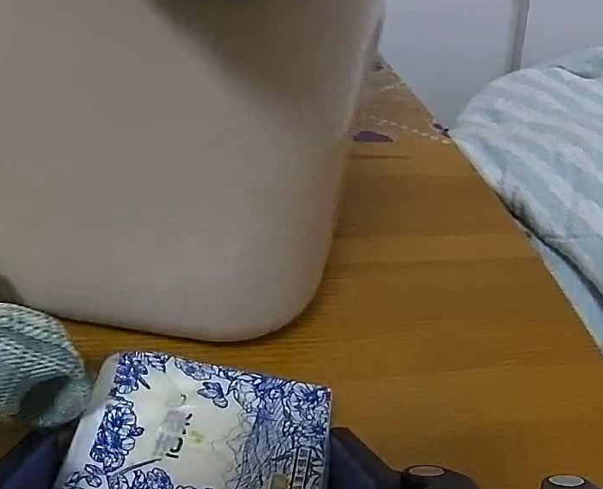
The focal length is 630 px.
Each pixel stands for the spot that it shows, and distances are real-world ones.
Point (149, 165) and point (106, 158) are 0.4 inches apart.
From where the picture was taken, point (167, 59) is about 5.2 inches away.
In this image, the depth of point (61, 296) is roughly 7.4 inches.
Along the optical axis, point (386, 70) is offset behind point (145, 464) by 12.0 inches.
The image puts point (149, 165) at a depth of 6.0 inches.
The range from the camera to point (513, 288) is 9.7 inches.
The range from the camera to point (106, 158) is 5.9 inches.
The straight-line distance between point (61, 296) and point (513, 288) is 6.7 inches.
